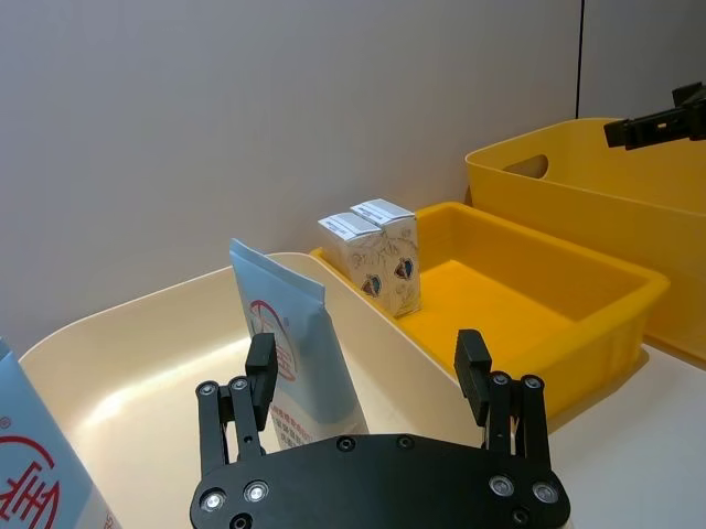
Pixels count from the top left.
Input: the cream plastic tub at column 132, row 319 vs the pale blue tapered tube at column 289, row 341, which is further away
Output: The cream plastic tub
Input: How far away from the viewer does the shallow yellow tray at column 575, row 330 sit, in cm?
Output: 26.0 centimeters
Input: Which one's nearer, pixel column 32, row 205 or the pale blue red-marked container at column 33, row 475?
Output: The pale blue red-marked container at column 33, row 475
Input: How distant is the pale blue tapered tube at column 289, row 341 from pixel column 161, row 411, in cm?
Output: 25.1 centimeters
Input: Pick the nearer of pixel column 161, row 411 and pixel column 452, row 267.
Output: Pixel column 161, row 411
